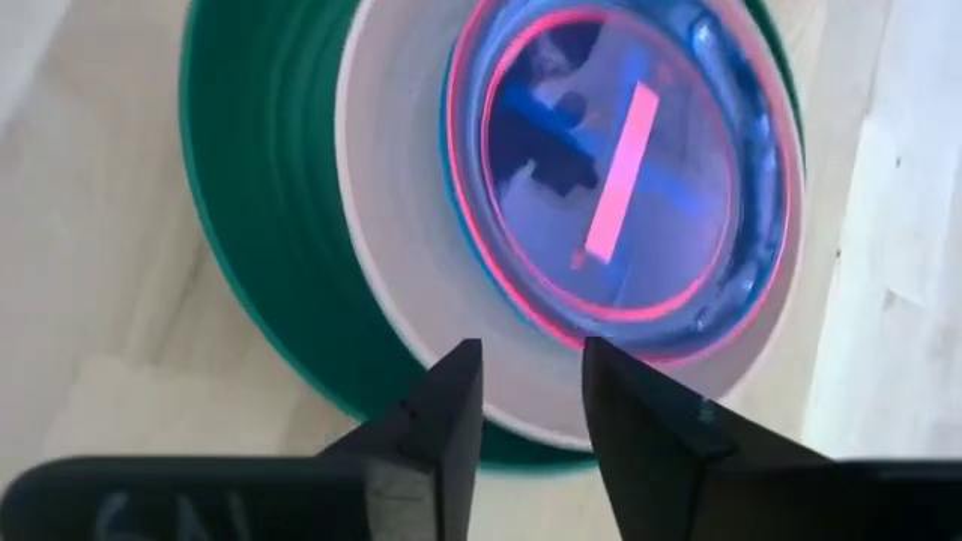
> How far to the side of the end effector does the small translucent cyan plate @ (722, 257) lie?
right by 85 millimeters
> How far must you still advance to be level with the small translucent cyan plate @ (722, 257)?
approx. 89 millimeters
